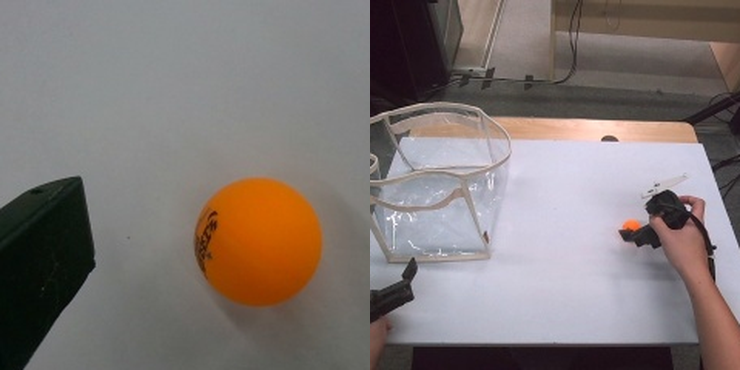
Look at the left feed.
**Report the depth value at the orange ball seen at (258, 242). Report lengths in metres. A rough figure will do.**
Looks like 0.10 m.

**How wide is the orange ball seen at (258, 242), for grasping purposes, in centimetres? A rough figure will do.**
About 4 cm, judging by the image.

